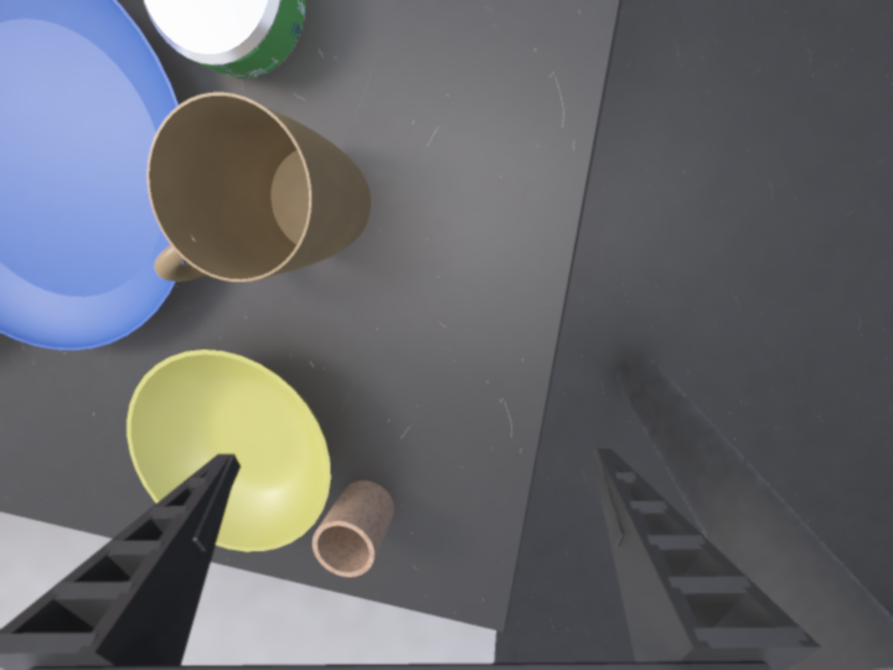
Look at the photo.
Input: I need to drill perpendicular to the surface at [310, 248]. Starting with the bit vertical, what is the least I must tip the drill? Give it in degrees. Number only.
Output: 89
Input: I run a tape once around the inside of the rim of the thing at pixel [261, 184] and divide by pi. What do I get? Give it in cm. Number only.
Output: 7.7
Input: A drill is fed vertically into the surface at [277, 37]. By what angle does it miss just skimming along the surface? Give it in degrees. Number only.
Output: 0
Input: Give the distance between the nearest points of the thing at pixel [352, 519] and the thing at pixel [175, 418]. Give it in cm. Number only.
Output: 0.4
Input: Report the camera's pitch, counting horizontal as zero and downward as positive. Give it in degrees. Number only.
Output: 73
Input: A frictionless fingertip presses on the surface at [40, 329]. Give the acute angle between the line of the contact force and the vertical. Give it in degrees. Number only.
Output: 32
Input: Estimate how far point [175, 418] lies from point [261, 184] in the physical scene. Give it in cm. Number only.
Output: 19.0
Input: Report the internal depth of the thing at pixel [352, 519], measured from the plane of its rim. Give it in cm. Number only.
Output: 4.3
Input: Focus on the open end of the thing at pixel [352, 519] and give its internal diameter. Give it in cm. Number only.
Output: 3.7
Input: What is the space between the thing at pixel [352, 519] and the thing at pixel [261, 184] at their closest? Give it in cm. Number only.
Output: 16.6
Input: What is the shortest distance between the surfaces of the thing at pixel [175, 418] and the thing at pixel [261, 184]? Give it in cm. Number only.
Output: 4.9
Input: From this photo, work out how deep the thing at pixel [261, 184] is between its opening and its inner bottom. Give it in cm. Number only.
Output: 9.0
